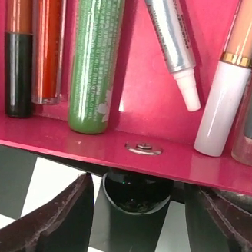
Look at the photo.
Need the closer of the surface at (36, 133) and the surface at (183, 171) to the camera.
The surface at (183, 171)
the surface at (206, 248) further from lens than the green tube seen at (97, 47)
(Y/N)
N
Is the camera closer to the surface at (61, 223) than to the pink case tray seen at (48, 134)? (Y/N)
Y
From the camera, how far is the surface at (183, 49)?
Approximately 5.4 in
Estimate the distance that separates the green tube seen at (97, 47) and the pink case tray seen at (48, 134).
Approximately 1.6 in
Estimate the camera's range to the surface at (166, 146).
Approximately 5.8 in
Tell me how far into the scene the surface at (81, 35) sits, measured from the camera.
Approximately 5.5 in
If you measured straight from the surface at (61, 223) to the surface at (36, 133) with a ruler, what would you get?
Approximately 2.4 in
